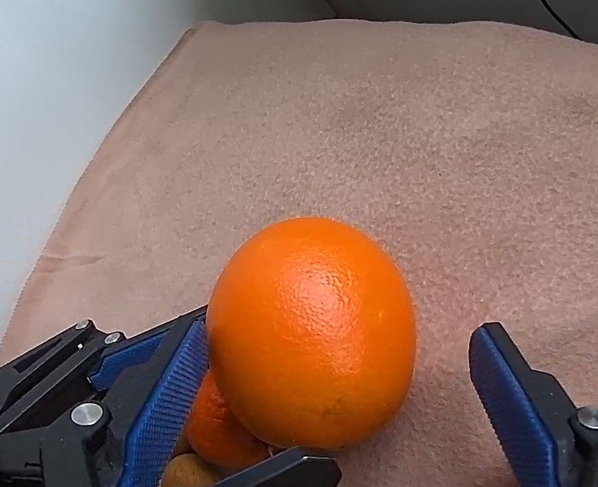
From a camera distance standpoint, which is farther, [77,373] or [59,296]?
[59,296]

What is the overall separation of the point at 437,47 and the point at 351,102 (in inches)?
2.00

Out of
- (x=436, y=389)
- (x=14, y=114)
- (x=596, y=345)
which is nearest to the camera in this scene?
(x=596, y=345)

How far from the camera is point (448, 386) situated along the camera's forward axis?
133 millimetres

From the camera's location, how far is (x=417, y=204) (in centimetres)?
16.6

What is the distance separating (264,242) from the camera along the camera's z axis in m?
0.129

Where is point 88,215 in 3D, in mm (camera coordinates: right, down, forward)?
(-166, -20, 323)

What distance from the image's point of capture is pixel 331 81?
0.223 meters

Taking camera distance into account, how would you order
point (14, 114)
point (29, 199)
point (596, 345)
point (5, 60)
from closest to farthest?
point (596, 345) → point (5, 60) → point (14, 114) → point (29, 199)

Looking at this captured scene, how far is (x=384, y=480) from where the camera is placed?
5.27 inches

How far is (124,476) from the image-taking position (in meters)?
0.066

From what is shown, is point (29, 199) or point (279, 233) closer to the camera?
point (279, 233)

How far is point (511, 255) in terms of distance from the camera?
138 millimetres

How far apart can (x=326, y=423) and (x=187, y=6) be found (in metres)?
0.372

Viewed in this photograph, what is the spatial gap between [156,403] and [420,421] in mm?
89

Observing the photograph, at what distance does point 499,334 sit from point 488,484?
0.183ft

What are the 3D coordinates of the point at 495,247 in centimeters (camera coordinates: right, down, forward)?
(6.8, 0.2, 14.3)

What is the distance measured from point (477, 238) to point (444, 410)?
6.1 centimetres

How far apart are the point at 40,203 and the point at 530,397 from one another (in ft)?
1.202

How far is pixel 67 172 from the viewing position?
1.096 feet

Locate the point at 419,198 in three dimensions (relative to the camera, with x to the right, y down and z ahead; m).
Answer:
(0.046, -0.017, 0.166)

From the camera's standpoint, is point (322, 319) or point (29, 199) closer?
point (322, 319)

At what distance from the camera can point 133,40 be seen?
1.089 feet
